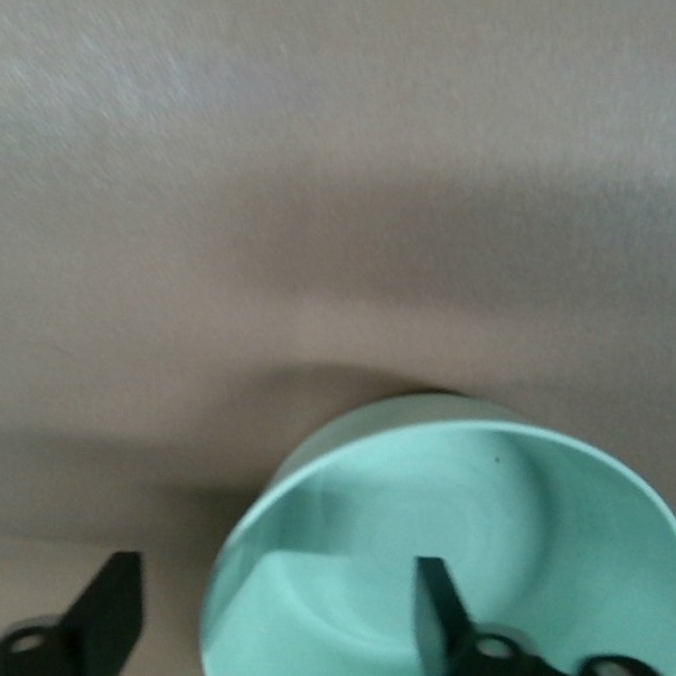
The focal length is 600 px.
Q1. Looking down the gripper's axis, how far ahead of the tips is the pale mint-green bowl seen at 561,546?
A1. 1.8 cm

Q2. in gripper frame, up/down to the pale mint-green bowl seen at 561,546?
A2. up by 0.8 cm

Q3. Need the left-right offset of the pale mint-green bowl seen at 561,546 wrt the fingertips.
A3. right by 8.5 cm

